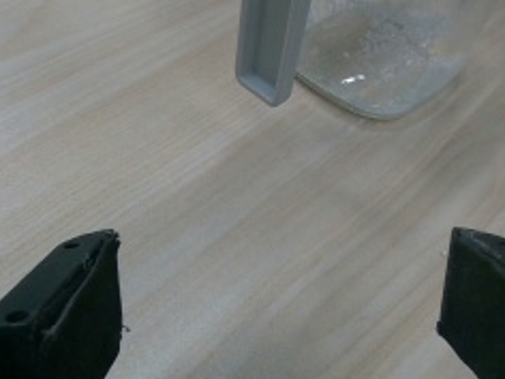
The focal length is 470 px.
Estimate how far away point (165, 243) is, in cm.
15.8
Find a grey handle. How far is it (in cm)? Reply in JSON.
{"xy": [270, 71], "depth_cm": 15.8}
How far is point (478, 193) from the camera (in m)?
0.175
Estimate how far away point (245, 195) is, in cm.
17.0
